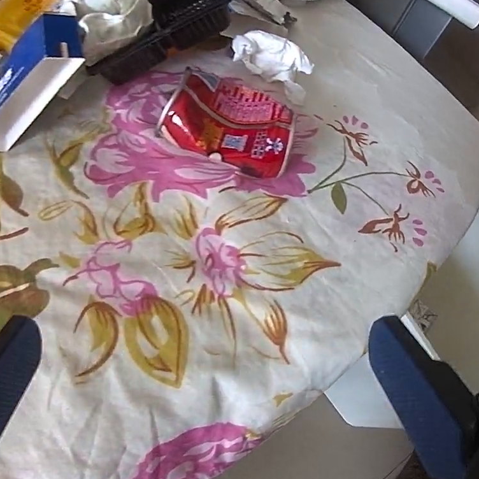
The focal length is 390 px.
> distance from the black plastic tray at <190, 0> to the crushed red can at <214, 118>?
It's about 11.7 cm.
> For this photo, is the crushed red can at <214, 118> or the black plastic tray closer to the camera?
Closer: the crushed red can
